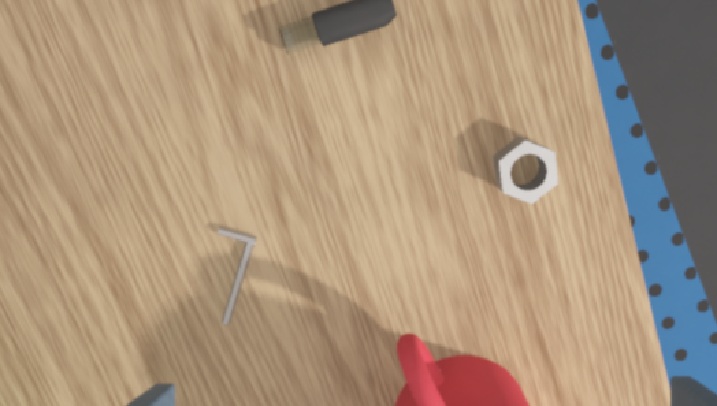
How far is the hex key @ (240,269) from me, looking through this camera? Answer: 32.1cm
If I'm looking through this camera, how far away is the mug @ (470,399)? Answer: 29.6cm
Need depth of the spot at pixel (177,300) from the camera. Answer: 32.7cm
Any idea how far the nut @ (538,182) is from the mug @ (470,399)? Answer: 10.2cm
